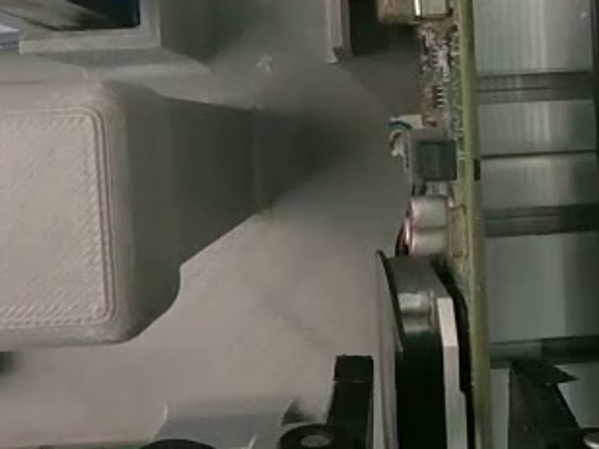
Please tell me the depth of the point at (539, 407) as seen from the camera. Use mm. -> 127 millimeters
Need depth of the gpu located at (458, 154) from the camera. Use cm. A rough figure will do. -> 14 centimeters
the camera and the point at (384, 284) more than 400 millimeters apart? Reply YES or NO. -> NO
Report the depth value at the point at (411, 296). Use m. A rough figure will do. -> 0.15 meters
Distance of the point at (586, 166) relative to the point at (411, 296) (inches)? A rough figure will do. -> 4 inches
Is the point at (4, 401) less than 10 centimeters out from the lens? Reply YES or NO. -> NO
